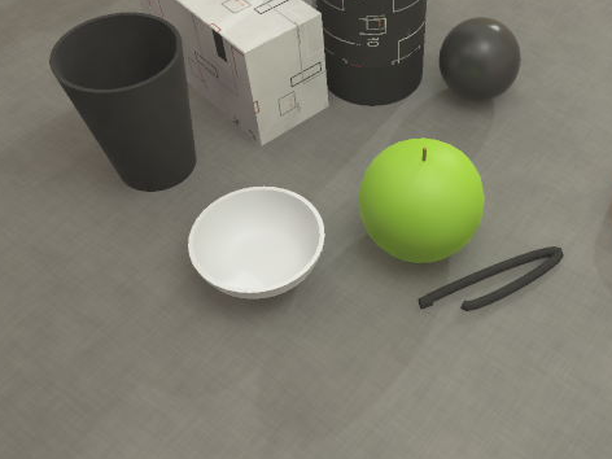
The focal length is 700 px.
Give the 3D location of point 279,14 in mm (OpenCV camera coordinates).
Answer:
(-18, -156, 523)

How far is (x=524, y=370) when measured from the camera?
0.425 metres

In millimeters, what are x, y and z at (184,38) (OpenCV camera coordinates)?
(-93, -149, 572)

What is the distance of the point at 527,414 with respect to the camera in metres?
0.407

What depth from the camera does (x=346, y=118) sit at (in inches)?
22.89

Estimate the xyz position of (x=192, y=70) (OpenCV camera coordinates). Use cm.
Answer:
(-9.2, -13.0, 59.8)

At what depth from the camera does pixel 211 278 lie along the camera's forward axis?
0.453 meters

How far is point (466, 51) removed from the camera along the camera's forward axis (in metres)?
0.537

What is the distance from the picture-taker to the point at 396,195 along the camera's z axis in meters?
0.433

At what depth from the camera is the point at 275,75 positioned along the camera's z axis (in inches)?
20.90

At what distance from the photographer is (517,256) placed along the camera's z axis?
18.61 inches

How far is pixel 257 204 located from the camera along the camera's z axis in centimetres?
50.4
